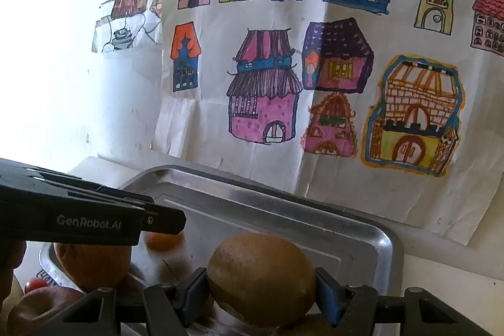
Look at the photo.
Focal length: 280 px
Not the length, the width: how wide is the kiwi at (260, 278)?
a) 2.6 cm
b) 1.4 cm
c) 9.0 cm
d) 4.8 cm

d) 4.8 cm

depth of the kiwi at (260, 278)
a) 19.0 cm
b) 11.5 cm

b) 11.5 cm

